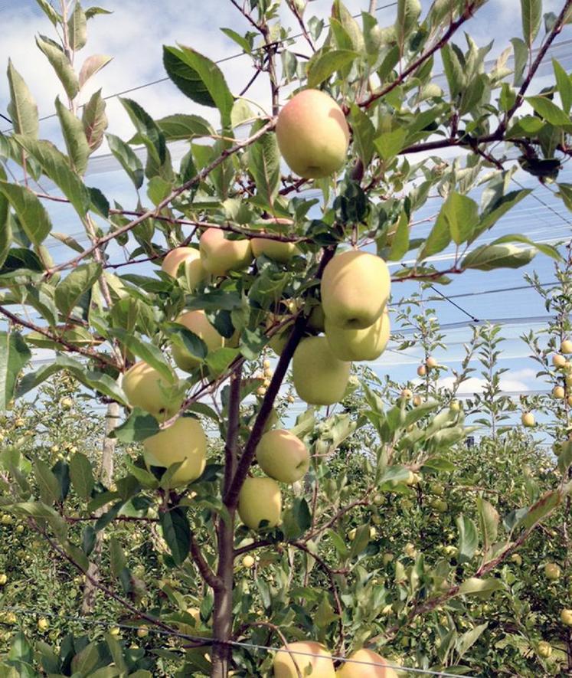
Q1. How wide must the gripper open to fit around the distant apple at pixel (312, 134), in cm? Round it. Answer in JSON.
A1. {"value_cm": 7}

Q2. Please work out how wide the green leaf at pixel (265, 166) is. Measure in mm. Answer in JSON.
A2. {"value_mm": 32}

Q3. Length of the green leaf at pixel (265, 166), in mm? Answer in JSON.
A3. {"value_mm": 85}

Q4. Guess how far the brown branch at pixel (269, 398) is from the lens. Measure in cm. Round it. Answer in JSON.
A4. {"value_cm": 103}

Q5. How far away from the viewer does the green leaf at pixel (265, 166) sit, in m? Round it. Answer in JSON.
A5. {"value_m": 0.96}

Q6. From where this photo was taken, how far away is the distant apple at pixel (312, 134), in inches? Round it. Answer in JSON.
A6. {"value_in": 35}

